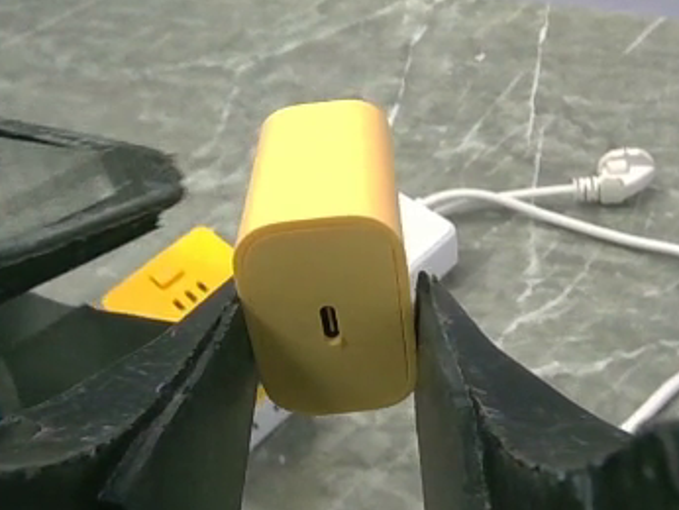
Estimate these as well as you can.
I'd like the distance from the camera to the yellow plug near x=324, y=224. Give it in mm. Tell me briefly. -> Looks like 119mm.
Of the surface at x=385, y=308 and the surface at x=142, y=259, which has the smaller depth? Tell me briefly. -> The surface at x=385, y=308, I think.
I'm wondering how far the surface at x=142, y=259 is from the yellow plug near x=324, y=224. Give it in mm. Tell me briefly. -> 387mm or so.
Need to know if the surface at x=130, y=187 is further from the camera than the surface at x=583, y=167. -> No
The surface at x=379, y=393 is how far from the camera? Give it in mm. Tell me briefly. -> I'd say 138mm.
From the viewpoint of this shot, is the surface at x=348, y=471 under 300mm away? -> No
